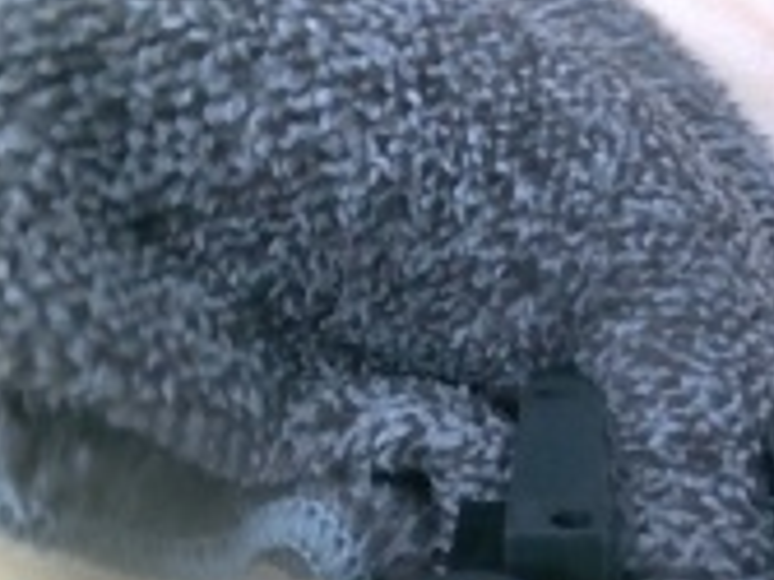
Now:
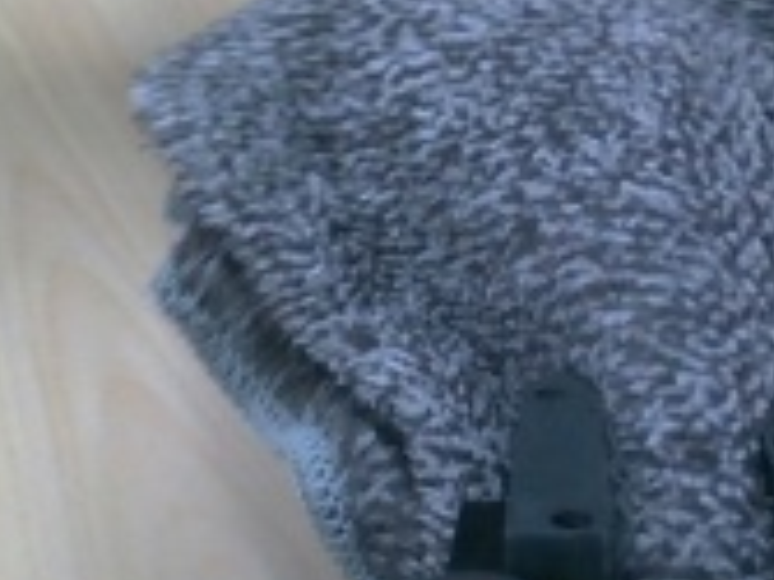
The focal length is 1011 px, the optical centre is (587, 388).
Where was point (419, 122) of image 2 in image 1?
moved
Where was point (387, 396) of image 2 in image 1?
moved
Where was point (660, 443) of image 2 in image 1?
moved
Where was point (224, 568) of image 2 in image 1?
out of view
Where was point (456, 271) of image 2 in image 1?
moved
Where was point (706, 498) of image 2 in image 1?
moved
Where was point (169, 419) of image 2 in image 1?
out of view
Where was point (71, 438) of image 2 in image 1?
out of view
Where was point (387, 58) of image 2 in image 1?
moved
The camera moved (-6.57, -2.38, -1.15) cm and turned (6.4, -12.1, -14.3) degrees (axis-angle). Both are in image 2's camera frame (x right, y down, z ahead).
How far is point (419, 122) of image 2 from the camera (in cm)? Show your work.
In image 1: it moved, so can't triangulate
Depth ≈ 10.8 cm
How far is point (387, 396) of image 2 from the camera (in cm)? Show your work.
In image 1: it moved, so can't triangulate
Depth ≈ 9.7 cm
